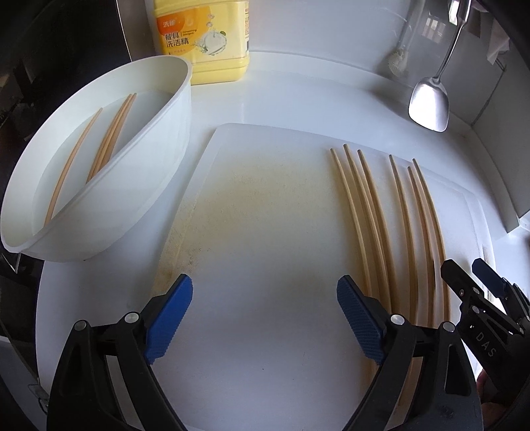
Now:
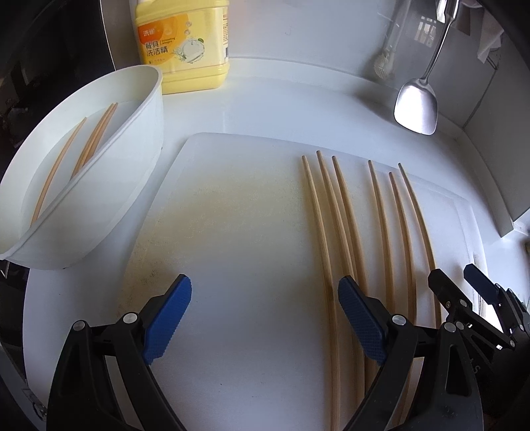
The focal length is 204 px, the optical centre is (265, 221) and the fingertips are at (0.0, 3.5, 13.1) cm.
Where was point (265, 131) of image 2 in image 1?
[290, 123]
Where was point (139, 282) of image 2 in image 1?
[176, 270]
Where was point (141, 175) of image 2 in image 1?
[173, 162]
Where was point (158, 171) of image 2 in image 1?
[188, 160]
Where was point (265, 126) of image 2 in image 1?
[289, 119]
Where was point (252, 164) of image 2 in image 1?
[283, 154]
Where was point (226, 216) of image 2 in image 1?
[262, 203]
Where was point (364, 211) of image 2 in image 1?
[388, 201]
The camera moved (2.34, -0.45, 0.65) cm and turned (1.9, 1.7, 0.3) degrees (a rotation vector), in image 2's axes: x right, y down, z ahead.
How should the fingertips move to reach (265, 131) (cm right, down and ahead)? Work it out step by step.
In image 1: (290, 123)
Lens distortion: too large to triangulate
Depth ≈ 21.4 cm
Right of the camera ≈ 0.0 cm
Down from the camera ≈ -10.2 cm
From the fingertips = (right, down, depth) − fingertips = (0.0, -10.2, 21.4) − (0.0, 3.5, 13.1) = (0.0, -13.7, 8.3) cm
Would the fingertips close on that exact spot? no
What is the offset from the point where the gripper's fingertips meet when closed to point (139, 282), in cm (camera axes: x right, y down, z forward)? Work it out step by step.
In image 1: (176, 270)
Lens distortion: too large to triangulate
Depth ≈ 12.0 cm
Right of the camera ≈ -9.0 cm
Down from the camera ≈ 4.3 cm
From the fingertips = (right, down, depth) − fingertips = (-9.0, 4.3, 12.0) − (0.0, 3.5, 13.1) = (-9.0, 0.8, -1.1) cm
Would the fingertips close on that exact spot? no
